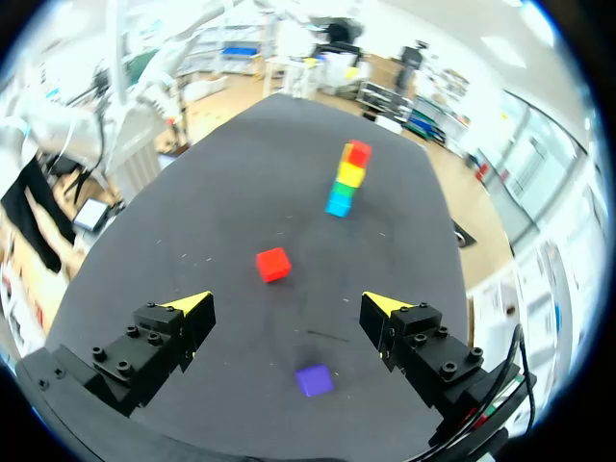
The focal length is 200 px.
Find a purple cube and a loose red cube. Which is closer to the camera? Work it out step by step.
Purple cube: at (314, 379), depth ≈ 16.5 cm
Loose red cube: at (273, 264), depth ≈ 24.1 cm
Comparison: 16.5 < 24.1
Closer: purple cube
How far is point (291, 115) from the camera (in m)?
0.589
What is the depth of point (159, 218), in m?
0.276
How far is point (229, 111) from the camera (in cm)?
231.3
